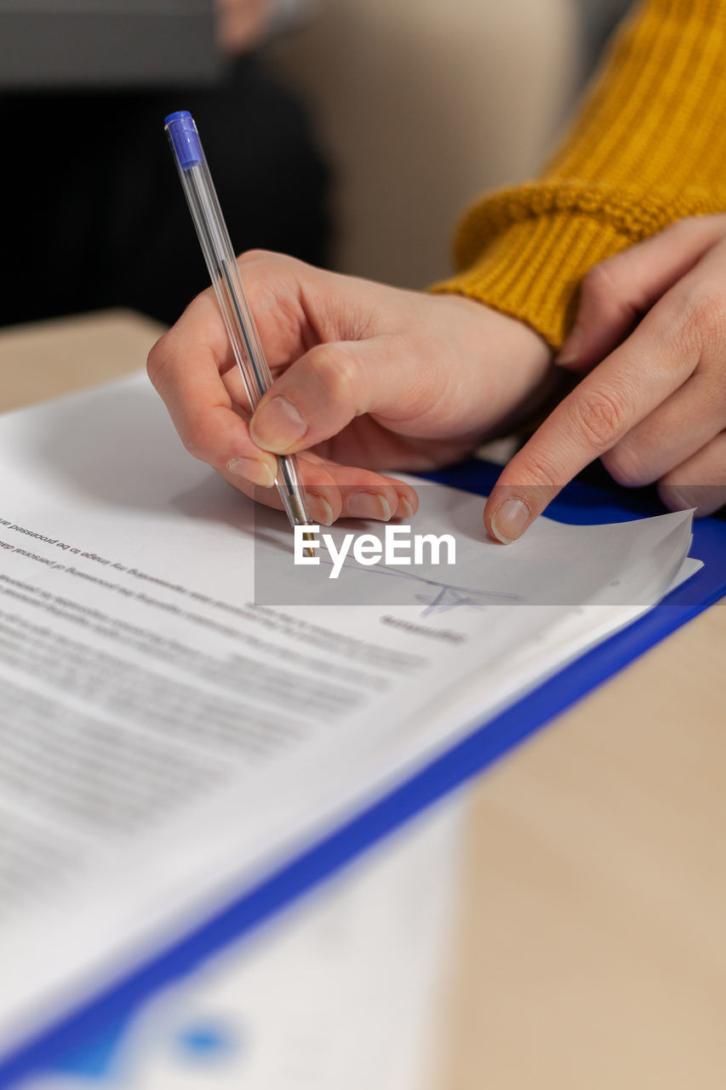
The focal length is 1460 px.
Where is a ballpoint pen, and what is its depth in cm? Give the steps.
Location: (229, 293)
Endpoints: (177, 113), (311, 552)
Apparent size = √((311 − 177)² + (552 − 113)²) = 459 px
Physical size ≈ 13.3 cm
Distance = focal length × physical size / apparent size = 1460 × 13.3 / 459 = 42.3 cm
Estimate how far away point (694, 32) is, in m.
0.58
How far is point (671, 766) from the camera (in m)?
0.35
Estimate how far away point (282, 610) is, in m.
0.38
